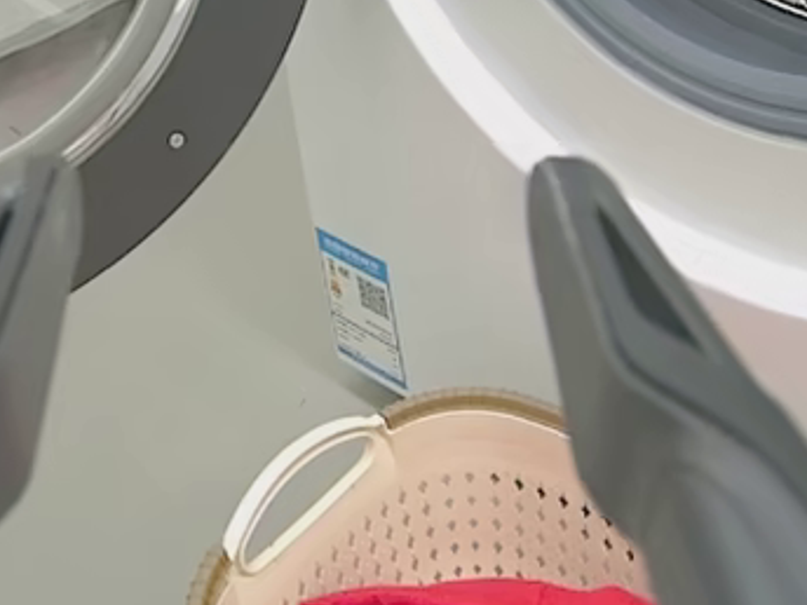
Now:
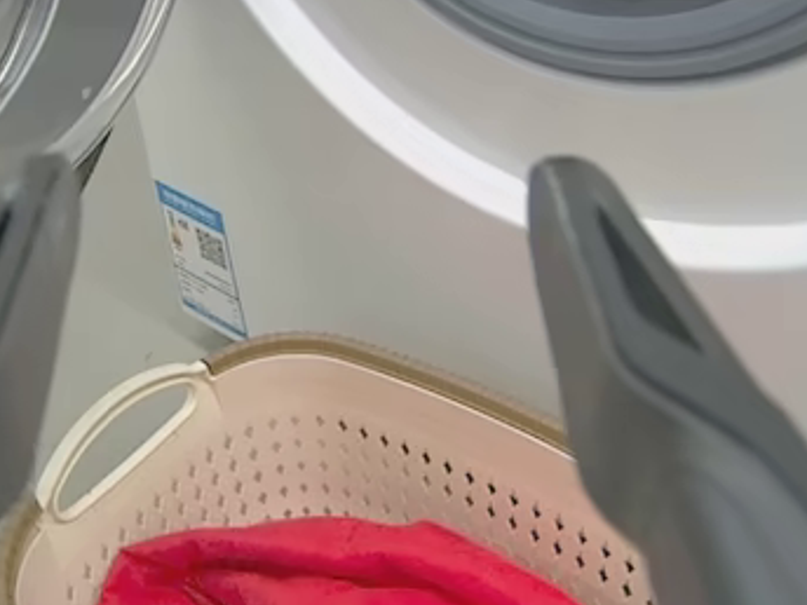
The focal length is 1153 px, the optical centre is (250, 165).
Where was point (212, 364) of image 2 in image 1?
[389, 418]
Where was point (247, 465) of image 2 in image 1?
[420, 520]
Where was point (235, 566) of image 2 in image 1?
out of view
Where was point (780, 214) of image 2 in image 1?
out of view
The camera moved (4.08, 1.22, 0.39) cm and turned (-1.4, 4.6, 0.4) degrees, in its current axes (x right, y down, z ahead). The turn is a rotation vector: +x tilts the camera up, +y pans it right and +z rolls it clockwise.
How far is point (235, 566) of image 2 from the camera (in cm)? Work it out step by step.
In image 1: out of view, so can't triangulate
Depth ≈ 53.8 cm
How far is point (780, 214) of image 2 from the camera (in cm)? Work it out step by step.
In image 1: out of view, so can't triangulate
Depth ≈ 43.9 cm
